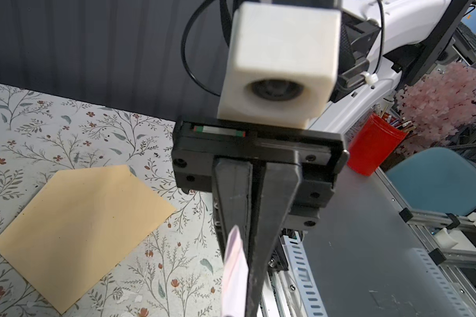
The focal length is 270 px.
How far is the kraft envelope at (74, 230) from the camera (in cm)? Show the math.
Real size ≈ 21.6 cm
Edge pixels: (25, 278), (132, 175)
Size in the image = √((132 − 25)² + (278 − 175)²) = 149 px
Depth = focal length × real size ÷ size in the image = 270 × 21.6 ÷ 149 = 39.1 cm
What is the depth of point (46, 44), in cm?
54.7
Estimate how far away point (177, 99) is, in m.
0.665
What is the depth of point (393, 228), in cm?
66.8
